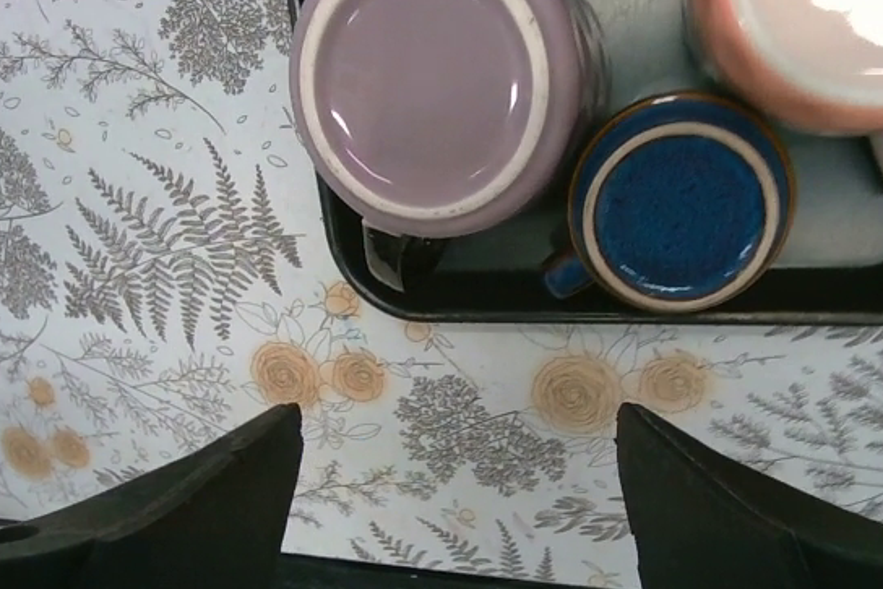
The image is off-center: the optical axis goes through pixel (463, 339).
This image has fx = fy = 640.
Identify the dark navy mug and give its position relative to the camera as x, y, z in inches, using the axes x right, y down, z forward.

[2.3, -1.4, 6.6]

